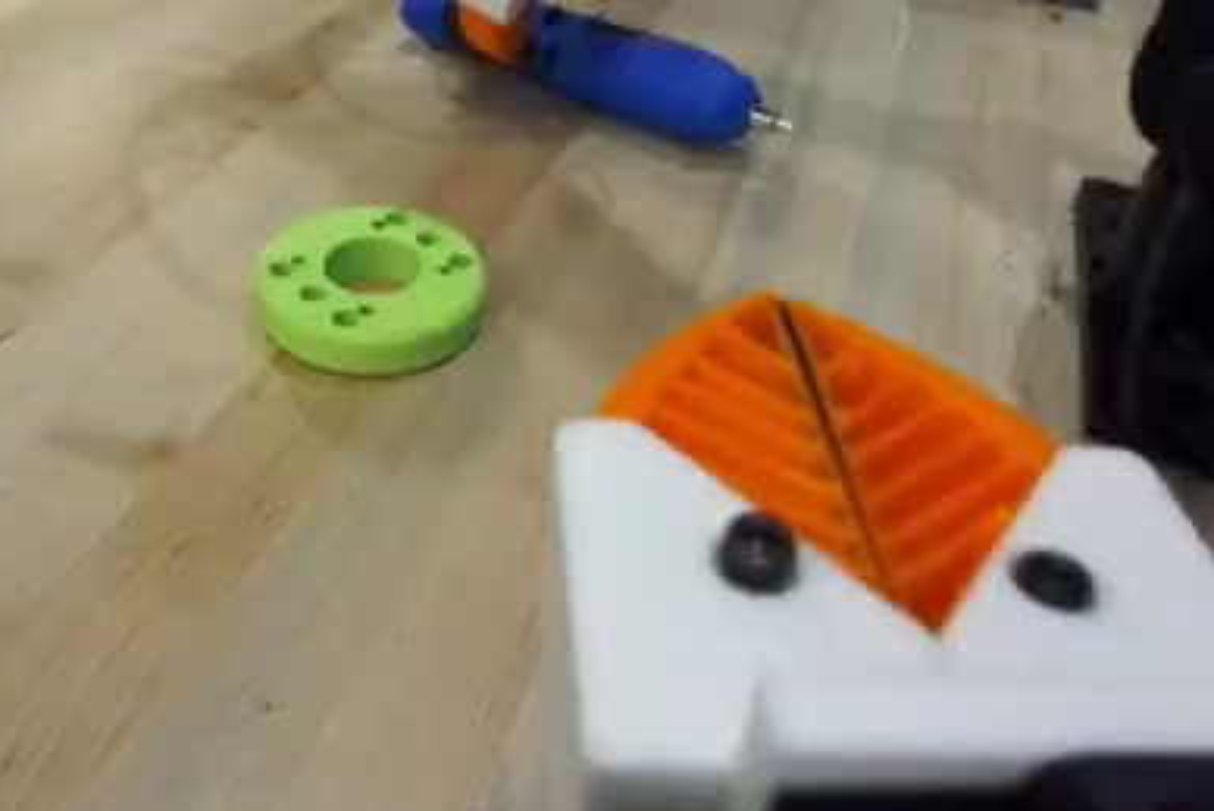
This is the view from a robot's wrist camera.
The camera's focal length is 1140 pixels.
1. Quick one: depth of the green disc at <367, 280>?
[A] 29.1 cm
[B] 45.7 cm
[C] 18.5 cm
[B] 45.7 cm
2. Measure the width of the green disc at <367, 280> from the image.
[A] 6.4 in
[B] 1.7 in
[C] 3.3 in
[C] 3.3 in
